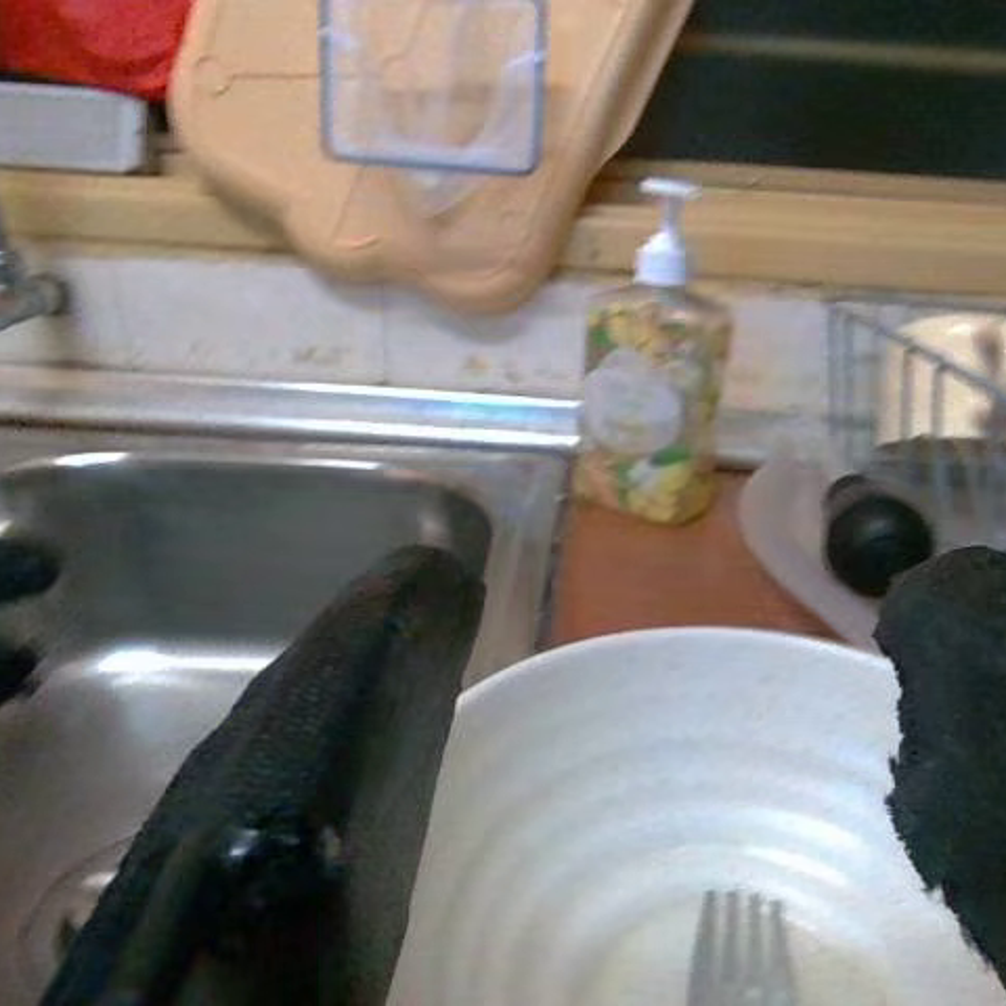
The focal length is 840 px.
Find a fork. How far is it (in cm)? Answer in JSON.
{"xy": [742, 954], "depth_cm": 20.3}
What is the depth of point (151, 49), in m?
0.56
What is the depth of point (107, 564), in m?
0.54
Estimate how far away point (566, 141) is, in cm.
52.4
